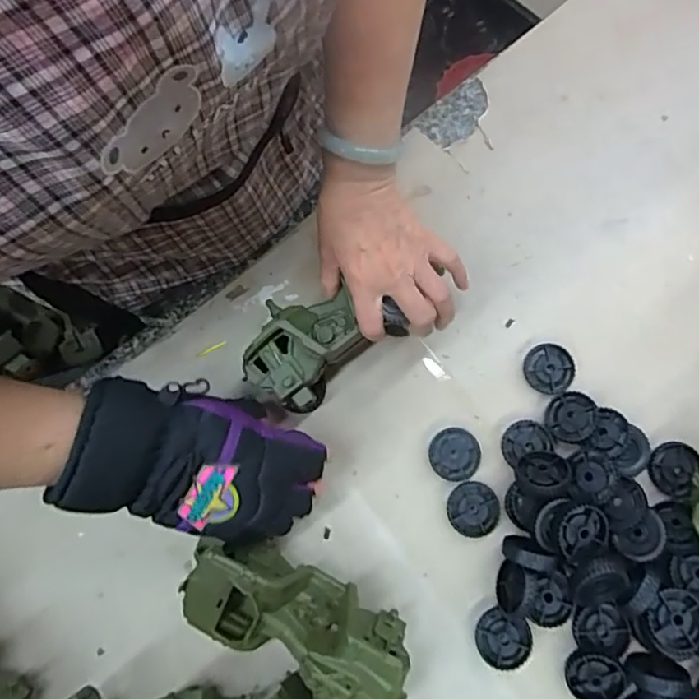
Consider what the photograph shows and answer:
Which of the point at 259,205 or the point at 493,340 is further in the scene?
the point at 493,340

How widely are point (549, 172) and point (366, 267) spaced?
0.790 ft

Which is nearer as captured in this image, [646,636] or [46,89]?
[46,89]

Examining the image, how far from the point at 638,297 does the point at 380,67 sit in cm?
32.2

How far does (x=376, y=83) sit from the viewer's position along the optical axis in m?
0.39

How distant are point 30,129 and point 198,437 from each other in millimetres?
272

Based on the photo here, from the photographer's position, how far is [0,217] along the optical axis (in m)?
0.21

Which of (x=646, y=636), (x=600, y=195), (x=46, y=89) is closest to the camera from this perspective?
(x=46, y=89)

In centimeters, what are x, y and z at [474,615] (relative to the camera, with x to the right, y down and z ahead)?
(10.4, 21.7, 50.0)

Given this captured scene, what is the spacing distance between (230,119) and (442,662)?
0.44 metres

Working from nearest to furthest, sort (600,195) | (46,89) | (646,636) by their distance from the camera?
(46,89) → (646,636) → (600,195)

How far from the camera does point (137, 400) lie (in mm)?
420

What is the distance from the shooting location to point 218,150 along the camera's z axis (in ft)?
1.10

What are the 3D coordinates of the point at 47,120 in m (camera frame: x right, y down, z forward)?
(-0.099, -0.076, 0.191)

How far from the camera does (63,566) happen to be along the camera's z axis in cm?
55.1

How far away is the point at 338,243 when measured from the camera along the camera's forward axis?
453 mm

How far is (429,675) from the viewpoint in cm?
49.6

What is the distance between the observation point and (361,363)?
0.54 meters

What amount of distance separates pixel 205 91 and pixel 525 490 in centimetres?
39.0

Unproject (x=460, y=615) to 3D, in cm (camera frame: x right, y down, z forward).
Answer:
(9.4, 21.7, 50.2)

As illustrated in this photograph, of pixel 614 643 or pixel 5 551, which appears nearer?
pixel 614 643

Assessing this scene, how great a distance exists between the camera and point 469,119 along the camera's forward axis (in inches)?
22.53

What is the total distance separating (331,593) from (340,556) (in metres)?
0.04
